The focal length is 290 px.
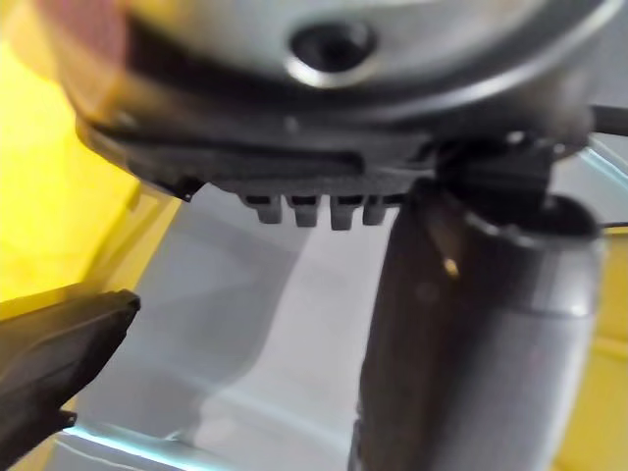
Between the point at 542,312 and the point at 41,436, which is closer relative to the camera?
the point at 542,312

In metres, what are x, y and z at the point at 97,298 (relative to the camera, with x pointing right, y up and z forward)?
(-0.245, -0.045, 0.315)

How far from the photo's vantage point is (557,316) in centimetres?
3.9

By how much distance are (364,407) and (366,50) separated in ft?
0.21

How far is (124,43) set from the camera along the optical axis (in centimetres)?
4.5

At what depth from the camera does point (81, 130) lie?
0.19 meters

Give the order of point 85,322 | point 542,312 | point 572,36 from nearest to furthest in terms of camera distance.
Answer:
point 542,312 < point 572,36 < point 85,322

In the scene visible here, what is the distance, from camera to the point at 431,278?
4.7 centimetres

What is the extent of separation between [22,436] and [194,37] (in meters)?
0.37

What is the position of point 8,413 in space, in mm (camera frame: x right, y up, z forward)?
(-240, -117, 214)

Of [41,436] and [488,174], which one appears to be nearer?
[488,174]

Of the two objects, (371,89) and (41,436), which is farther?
(41,436)

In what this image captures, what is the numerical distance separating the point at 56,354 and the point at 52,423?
0.11m

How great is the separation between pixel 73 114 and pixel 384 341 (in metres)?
0.25

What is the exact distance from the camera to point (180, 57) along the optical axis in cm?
4.1

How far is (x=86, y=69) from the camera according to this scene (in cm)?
6.2

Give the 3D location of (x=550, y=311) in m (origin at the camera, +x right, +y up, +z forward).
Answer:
(0.030, -0.007, 0.039)

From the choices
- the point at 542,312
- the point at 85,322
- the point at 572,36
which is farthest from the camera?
the point at 85,322

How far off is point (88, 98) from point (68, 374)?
1.092 feet

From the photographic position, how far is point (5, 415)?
211 mm

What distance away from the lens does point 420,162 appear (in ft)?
0.16

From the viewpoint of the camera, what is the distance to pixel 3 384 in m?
0.19
